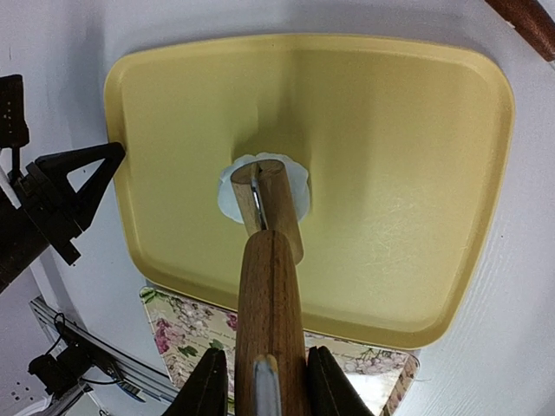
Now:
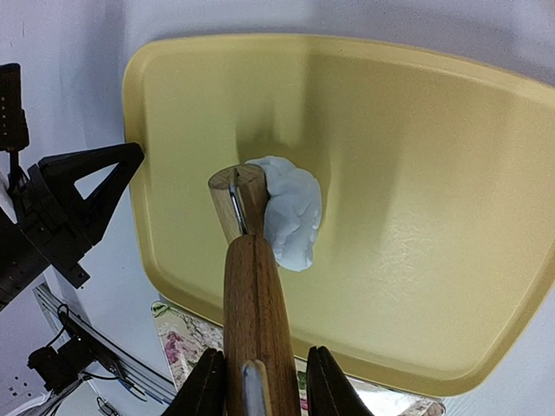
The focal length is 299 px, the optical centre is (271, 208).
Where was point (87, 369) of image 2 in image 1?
[86, 376]
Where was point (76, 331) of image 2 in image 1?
[73, 338]
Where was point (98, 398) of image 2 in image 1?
[100, 411]
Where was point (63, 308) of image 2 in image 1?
[59, 318]
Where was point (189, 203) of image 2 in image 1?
[166, 188]
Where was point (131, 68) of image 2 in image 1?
[110, 78]
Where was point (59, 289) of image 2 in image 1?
[53, 298]
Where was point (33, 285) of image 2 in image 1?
[28, 299]
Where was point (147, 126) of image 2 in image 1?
[127, 126]
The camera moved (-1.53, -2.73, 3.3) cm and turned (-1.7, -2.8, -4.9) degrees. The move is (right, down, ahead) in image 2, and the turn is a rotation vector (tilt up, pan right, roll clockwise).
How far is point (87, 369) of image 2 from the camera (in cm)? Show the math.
Same point in image 1: (86, 376)
Lens distortion: too large to triangulate
Depth ~ 53.3 cm
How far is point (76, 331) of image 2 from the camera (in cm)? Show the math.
Same point in image 1: (73, 338)
Lens distortion: too large to triangulate
Depth ~ 47.1 cm
